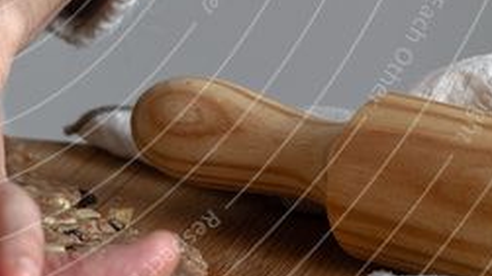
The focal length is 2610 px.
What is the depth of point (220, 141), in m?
0.86
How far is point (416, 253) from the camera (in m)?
0.79
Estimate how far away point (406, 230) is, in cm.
78.8
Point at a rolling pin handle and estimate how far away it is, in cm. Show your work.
Pixel: (232, 138)
Edges: (134, 114), (326, 161)
Span in pixels = √((326 - 134)² + (161 - 114)²) = 198 px
Real span ≈ 6.5 cm
Depth = focal length × real span / span in pixels = 2610 × 6.5 / 198 = 85.7 cm
